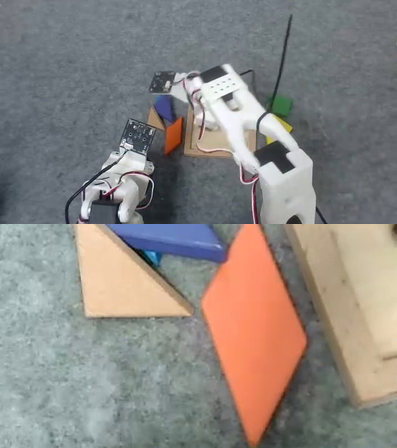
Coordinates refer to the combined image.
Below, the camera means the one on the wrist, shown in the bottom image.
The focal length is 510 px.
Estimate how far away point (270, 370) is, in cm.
13.7
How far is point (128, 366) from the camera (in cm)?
15.1
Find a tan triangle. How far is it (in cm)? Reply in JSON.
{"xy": [118, 279], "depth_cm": 14.7}
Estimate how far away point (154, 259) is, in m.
0.158
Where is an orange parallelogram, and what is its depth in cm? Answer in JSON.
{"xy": [253, 336], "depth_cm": 14.1}
